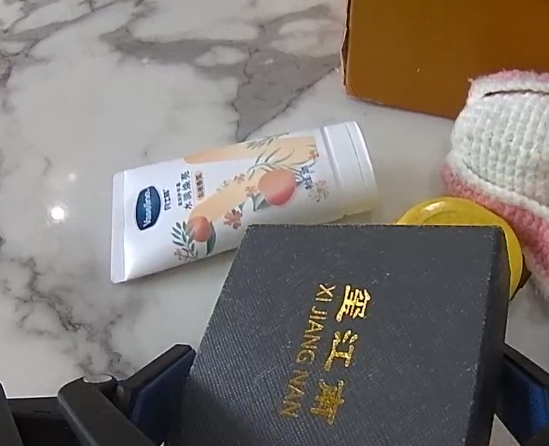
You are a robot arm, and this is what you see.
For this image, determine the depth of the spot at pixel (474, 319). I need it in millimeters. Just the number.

104

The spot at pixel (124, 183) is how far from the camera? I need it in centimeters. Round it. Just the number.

23

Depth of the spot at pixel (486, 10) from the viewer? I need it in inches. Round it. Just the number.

7

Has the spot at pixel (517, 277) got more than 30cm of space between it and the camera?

no

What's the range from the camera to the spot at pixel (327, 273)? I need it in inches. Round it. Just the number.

5

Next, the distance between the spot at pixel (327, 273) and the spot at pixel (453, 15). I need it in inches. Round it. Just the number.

5

